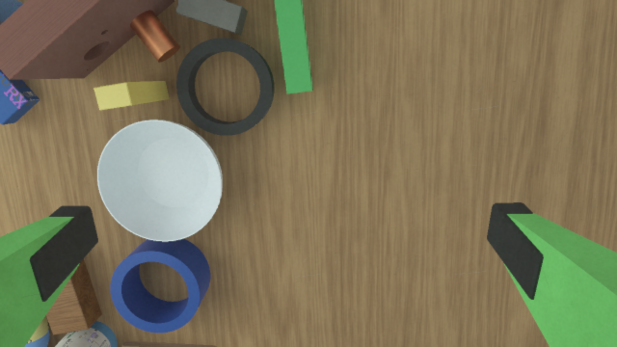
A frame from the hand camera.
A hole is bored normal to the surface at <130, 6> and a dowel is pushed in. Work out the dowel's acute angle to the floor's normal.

90°.

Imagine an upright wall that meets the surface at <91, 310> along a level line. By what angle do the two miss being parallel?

0°.

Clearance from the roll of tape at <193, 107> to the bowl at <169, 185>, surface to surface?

7 millimetres.

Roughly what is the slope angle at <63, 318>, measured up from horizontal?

0°.

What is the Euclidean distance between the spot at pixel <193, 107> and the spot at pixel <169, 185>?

102 millimetres.

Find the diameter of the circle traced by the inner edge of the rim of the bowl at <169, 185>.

130 millimetres.

